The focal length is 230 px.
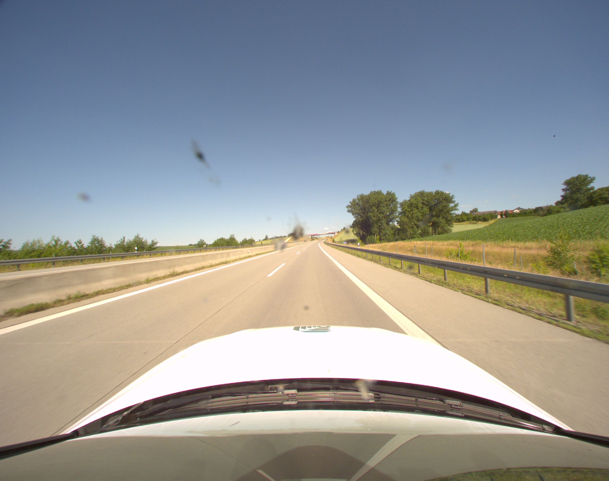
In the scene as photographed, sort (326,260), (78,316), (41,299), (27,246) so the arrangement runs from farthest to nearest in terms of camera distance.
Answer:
(27,246), (326,260), (41,299), (78,316)

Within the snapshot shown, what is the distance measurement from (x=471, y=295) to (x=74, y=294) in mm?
10782

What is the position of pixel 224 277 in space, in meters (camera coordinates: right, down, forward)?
(-3.77, 1.67, 10.18)

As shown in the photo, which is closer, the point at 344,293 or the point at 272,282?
the point at 344,293

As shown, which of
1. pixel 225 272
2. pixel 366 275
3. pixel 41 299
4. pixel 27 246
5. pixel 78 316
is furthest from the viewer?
pixel 27 246

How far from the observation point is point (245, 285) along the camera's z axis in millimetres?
8031

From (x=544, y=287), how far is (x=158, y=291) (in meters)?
10.0

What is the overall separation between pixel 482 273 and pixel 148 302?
29.8 feet

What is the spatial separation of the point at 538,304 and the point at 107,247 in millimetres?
38740

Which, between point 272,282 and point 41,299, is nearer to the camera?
point 41,299

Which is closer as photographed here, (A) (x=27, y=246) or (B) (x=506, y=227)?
(A) (x=27, y=246)

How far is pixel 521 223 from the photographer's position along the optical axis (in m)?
59.3

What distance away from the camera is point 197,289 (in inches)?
295

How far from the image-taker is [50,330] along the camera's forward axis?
4.12m

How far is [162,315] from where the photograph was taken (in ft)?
15.7

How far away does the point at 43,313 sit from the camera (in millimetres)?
5174

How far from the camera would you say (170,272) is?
10653 mm

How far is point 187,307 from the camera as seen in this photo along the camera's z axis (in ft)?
17.6

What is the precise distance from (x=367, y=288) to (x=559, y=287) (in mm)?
4169

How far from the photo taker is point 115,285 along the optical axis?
7.63 metres

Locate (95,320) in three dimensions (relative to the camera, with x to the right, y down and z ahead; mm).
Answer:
(-4342, 1635, 4644)

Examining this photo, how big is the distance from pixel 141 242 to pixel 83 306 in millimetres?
33632

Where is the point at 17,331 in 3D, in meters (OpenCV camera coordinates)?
(-5.22, 1.64, 4.09)
